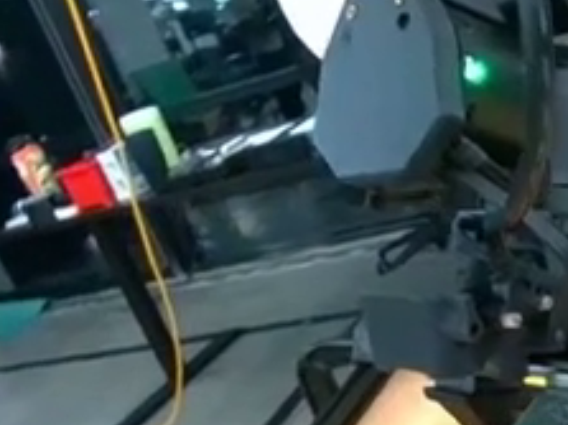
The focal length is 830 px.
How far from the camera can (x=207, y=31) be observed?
13.109 ft

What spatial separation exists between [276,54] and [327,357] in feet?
10.806

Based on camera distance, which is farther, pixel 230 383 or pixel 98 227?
pixel 230 383

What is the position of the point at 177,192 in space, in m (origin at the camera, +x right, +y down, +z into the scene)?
(-0.285, -0.053, 2.506)

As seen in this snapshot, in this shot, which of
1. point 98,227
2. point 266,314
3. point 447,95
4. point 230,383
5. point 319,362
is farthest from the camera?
point 266,314

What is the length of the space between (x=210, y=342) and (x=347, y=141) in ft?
11.037

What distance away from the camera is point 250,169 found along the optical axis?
240.8 centimetres

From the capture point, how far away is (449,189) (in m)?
0.298

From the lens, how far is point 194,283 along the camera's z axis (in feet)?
14.812

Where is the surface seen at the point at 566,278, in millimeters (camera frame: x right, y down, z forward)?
(107, 25, 302)

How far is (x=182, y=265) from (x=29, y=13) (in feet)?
4.385

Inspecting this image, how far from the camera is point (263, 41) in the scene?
3891 mm

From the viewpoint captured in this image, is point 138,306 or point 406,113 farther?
point 138,306

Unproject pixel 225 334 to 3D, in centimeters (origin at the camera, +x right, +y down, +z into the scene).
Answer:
(-23.4, 52.0, 363.1)

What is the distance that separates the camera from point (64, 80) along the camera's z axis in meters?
4.316

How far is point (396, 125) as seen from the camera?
291 mm

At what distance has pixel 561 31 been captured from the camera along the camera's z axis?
0.316m

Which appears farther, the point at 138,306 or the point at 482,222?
the point at 138,306

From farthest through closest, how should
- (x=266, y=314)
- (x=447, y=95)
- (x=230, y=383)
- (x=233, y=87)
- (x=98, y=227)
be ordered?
(x=233, y=87)
(x=266, y=314)
(x=230, y=383)
(x=98, y=227)
(x=447, y=95)

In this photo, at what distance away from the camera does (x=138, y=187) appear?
2555 mm

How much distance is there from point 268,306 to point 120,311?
1151mm

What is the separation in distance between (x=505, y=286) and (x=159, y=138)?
2308 mm

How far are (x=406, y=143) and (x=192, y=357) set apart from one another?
11.043 ft
